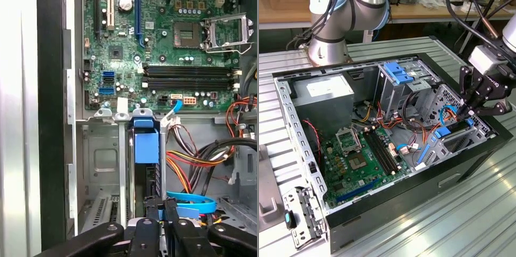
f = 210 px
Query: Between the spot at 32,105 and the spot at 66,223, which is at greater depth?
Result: spot at 32,105
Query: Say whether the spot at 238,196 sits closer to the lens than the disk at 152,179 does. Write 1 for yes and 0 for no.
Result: 0
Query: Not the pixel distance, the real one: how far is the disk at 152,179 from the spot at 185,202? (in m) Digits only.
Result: 0.072
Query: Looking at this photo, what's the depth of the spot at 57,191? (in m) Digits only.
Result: 0.167
